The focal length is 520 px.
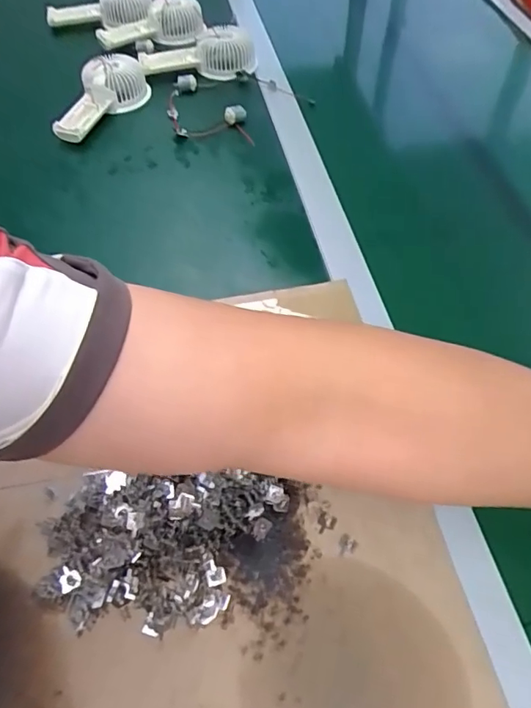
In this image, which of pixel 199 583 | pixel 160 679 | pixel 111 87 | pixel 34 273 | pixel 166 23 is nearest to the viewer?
pixel 34 273

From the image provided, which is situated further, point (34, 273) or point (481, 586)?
point (481, 586)

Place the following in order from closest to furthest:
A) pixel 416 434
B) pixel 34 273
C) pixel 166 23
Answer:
pixel 34 273, pixel 416 434, pixel 166 23

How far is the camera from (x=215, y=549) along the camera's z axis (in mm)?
369

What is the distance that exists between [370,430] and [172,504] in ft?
0.543

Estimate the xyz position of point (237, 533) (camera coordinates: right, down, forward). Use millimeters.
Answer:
(-20, 127, 370)

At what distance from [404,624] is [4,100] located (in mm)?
899

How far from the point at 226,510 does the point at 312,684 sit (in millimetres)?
120

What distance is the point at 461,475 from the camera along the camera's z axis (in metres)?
0.278

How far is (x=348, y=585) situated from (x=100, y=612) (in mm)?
167

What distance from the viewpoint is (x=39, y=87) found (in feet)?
2.683

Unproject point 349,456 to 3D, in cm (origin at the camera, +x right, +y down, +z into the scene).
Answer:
(4.4, 5.4, 27.5)

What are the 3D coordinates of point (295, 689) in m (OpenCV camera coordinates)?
(0.019, 0.208, 0.323)

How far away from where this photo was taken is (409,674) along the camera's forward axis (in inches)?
12.67

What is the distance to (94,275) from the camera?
248mm

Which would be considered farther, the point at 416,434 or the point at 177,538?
the point at 177,538

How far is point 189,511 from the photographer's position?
363 millimetres

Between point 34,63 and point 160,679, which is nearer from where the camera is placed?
point 160,679

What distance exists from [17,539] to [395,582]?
271 mm

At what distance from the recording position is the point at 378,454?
0.899ft

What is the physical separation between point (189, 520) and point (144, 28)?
75.8cm

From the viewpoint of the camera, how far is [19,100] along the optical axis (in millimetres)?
803

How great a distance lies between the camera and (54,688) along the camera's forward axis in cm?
32.3
